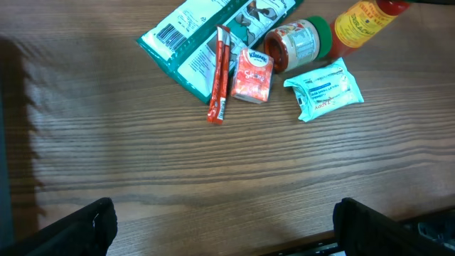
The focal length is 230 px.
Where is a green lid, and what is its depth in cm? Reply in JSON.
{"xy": [318, 21], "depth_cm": 34.0}
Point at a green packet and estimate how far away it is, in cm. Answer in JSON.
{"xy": [179, 43], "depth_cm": 34.5}
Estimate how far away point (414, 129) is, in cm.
42.1
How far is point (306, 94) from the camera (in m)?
0.354
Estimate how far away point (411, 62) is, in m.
0.442
